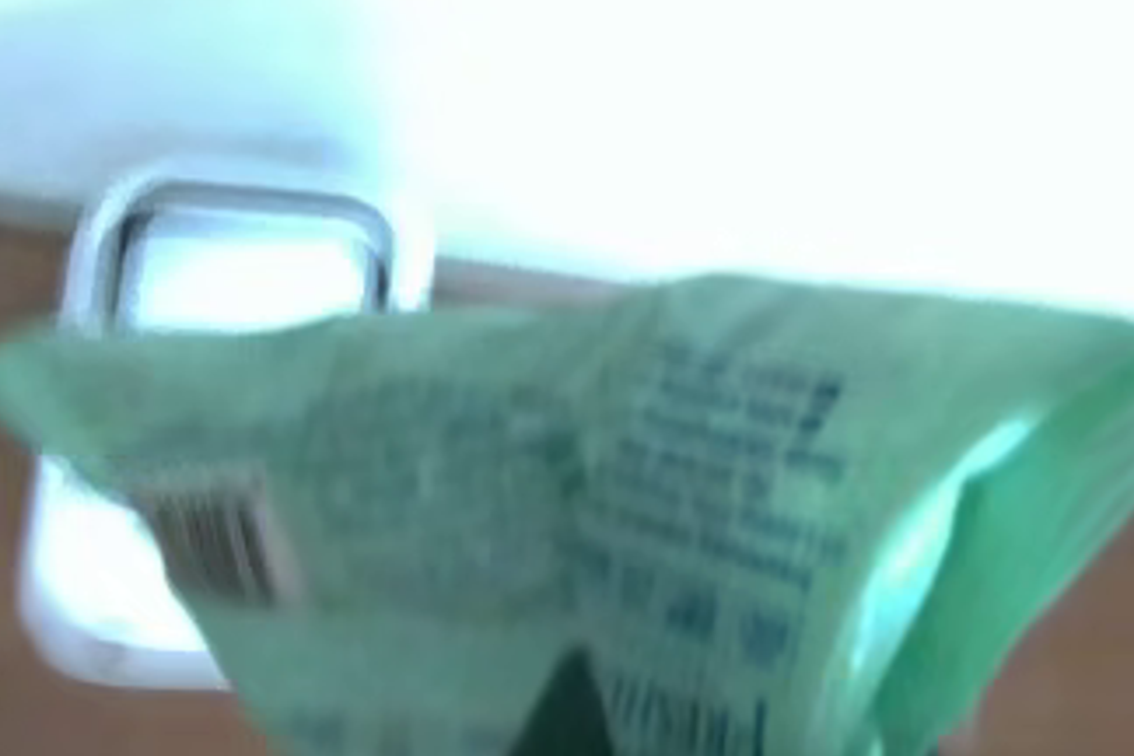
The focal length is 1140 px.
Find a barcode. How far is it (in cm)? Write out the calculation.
Location: (204, 523)
Endpoints: (203, 489), (209, 597)
Apparent size = sqrt((209 - 203)^2 + (597 - 489)^2) = 108 px
Physical size: about 1.2 cm
Depth = focal length * physical size / apparent size = 1140 * 1.2 / 108 = 12.7 cm
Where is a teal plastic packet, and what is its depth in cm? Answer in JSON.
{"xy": [750, 481], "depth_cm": 7.4}
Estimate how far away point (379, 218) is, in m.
0.313
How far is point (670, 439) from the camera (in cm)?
8.0
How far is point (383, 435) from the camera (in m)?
0.106
